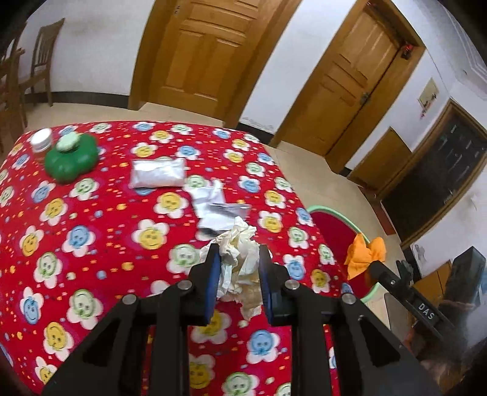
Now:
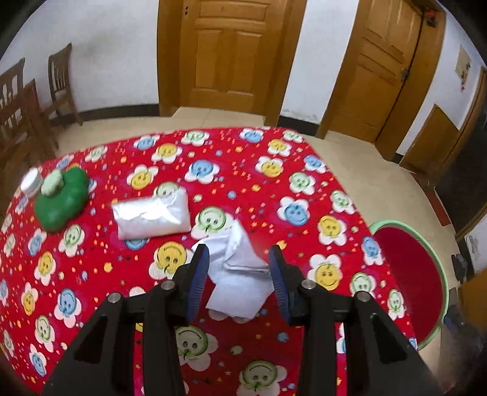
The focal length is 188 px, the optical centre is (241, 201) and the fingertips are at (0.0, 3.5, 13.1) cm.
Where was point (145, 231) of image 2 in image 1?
[154, 182]
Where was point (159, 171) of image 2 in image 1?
[157, 147]
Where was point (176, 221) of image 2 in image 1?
[178, 177]
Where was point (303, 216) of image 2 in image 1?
[256, 188]
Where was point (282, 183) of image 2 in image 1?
[242, 167]
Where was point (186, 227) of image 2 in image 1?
[182, 183]
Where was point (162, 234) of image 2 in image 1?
[165, 186]
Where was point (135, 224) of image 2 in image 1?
[150, 176]
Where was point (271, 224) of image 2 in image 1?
[235, 189]
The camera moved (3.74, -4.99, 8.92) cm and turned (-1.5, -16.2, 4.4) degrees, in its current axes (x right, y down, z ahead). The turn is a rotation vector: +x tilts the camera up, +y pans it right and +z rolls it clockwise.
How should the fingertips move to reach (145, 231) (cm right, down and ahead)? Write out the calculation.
Same point in image 1: (154, 182)
Lens distortion: large, but it mostly cancels out here
With the camera's turn undone = (154, 182) rotated by (1.5, 16.2, -4.4) degrees = (211, 183)
Disparity in x = 211 − 145 = 66 px
Pixels from centre = 211 − 241 = -30 px
Depth = (focal length × move right − pixels from centre × move ahead) / disparity = (188 × 3.74 − (-30) × 8.92) / 66 = (703.12 − (-267.6)) / 66 = 970.72 / 66 = 14.7 cm
Right of the camera ≈ -8.4 cm
Down from the camera ≈ 2.6 cm
Offset = (right, down, depth) − fingertips = (-8.4, 2.6, 14.7) − (0.0, 3.5, 13.1) = (-8.4, -0.9, 1.6) cm
Is that point where the fingertips would close? no
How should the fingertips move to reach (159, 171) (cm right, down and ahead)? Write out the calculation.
Same point in image 1: (157, 147)
Lens distortion: too large to triangulate
Depth ≈ 20.7 cm
Right of the camera ≈ -9.8 cm
Down from the camera ≈ -3.7 cm
Offset = (right, down, depth) − fingertips = (-9.8, -3.7, 20.7) − (0.0, 3.5, 13.1) = (-9.8, -7.2, 7.6) cm
Is that point where the fingertips would close? no
